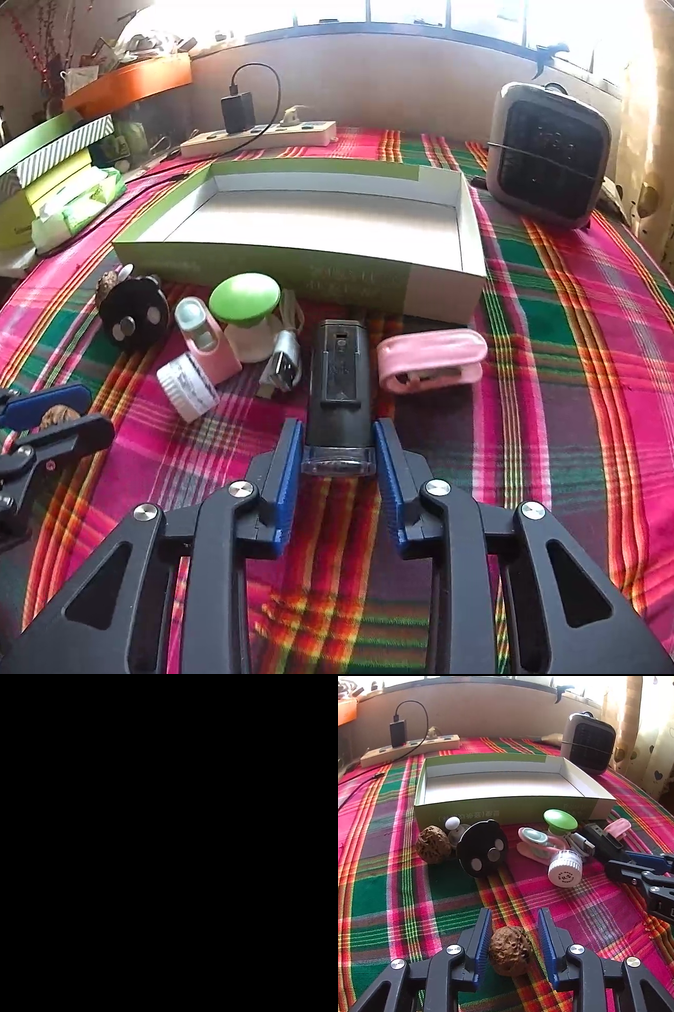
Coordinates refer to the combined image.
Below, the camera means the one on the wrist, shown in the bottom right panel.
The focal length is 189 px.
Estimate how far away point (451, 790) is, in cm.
22.8
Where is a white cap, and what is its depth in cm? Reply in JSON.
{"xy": [564, 868], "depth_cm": 13.7}
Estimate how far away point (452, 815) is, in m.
0.161
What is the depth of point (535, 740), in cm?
51.0
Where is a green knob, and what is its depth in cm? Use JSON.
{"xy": [560, 821], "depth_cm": 16.0}
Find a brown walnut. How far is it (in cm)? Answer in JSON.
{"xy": [509, 951], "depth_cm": 9.3}
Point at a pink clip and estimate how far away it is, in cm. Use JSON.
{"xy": [532, 844], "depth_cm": 15.5}
